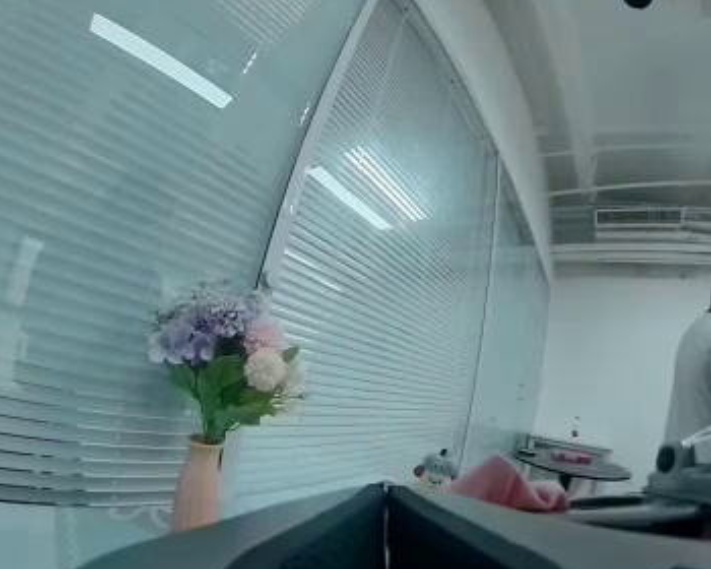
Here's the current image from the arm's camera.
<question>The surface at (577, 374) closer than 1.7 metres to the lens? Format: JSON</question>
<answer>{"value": false}</answer>
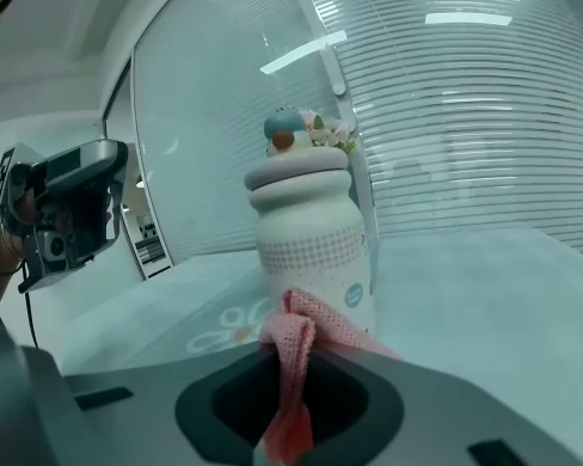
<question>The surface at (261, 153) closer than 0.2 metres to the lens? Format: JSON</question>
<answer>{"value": false}</answer>
